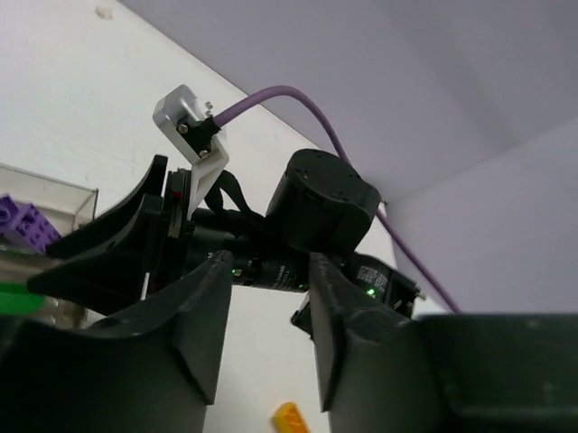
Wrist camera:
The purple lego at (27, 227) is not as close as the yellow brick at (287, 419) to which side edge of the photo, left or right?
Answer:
Right.
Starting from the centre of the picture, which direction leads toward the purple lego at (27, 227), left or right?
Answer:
Left.
